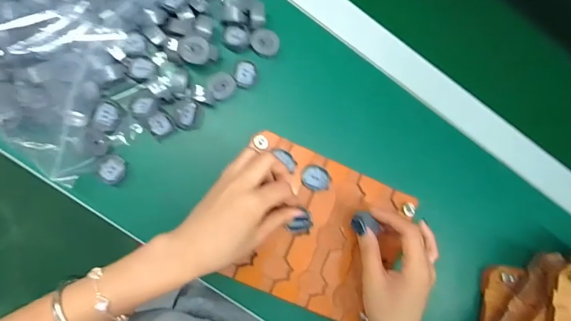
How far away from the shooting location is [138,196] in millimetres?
402

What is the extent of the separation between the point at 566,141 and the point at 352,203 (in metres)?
0.529

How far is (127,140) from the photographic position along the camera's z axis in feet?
1.292

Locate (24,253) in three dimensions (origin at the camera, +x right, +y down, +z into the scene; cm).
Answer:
(-68.1, 24.3, 103.8)

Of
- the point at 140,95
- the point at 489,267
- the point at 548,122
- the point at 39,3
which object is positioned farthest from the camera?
the point at 548,122

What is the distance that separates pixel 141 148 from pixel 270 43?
0.168m

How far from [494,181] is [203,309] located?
0.363 meters

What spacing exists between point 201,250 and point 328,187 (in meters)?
0.145

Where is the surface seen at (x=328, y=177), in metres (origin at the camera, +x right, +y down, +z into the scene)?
(0.044, 0.017, 0.407)

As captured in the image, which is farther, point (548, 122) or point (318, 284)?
point (548, 122)

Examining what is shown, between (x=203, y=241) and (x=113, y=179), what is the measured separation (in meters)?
0.122

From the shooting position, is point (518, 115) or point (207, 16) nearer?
point (207, 16)

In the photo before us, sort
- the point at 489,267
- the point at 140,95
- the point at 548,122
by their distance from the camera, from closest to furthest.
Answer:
the point at 140,95, the point at 489,267, the point at 548,122

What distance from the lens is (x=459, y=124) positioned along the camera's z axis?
49.5cm

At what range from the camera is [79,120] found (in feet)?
1.200

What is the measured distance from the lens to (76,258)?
1027 millimetres

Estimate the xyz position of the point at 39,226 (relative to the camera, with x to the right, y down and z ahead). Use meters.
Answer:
(-0.639, 0.172, 1.033)

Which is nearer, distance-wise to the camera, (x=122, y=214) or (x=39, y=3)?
(x=39, y=3)

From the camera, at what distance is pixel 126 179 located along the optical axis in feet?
1.303

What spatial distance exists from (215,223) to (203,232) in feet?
0.040

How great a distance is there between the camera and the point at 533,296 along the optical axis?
411 millimetres

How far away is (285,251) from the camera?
0.401 m

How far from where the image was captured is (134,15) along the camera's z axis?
1.235ft
